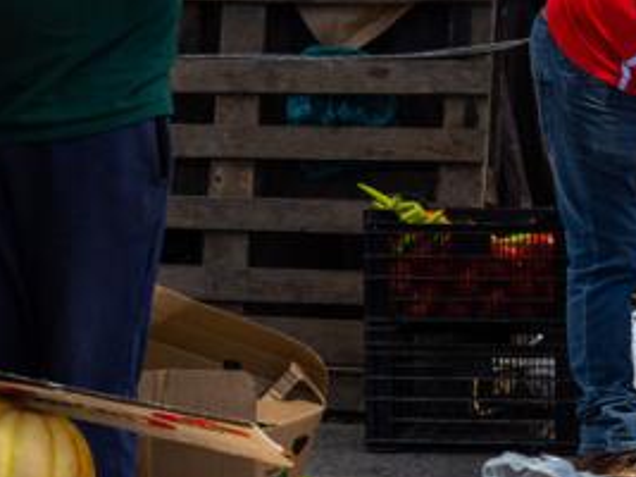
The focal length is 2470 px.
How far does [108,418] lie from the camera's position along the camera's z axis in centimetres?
421

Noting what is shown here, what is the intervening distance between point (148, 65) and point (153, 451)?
127 centimetres

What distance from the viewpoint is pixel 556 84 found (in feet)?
22.0

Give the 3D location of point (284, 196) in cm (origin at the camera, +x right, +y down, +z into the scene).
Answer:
(-11, -14, 836)

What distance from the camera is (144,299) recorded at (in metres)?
4.99

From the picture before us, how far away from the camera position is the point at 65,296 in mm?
4881

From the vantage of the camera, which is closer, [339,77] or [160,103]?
[160,103]

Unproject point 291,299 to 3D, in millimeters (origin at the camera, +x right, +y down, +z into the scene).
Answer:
(-87, 201, 8259)

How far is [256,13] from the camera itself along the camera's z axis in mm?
8340

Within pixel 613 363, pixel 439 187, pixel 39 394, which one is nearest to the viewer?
pixel 39 394

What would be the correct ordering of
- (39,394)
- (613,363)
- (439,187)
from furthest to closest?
(439,187), (613,363), (39,394)

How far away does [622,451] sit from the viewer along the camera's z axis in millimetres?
6819

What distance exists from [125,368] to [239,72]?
3.41 metres

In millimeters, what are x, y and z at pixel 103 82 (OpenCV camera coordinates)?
(-419, -305, 4855)

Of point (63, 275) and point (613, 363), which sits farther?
point (613, 363)

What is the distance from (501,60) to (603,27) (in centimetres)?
178

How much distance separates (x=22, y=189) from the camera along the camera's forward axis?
4900 mm

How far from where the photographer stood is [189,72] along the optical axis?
27.4 ft

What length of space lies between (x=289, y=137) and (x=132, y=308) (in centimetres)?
335

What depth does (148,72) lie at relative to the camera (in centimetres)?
492

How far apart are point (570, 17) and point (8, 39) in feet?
7.23

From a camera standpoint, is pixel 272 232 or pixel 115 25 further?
pixel 272 232

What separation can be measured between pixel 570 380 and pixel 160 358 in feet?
4.66
